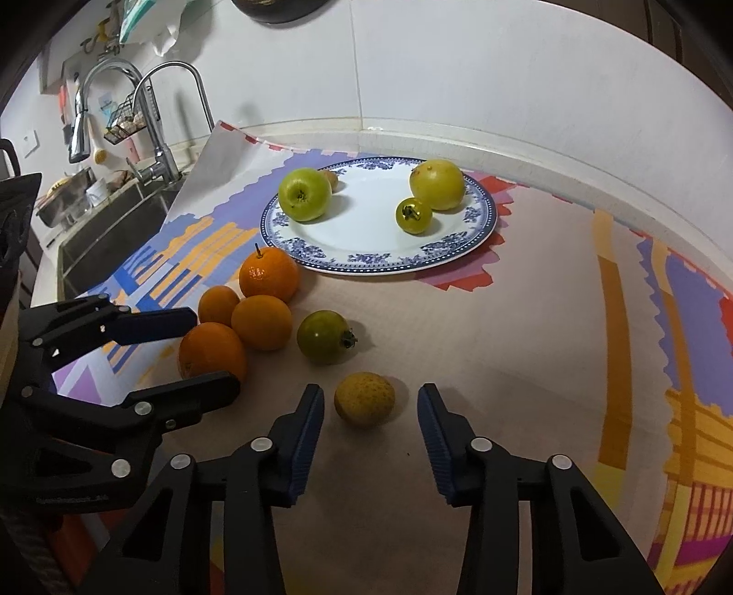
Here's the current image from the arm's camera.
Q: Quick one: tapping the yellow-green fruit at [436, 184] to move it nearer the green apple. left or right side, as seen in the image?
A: Right.
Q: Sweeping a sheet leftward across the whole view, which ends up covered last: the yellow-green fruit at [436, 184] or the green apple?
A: The green apple.
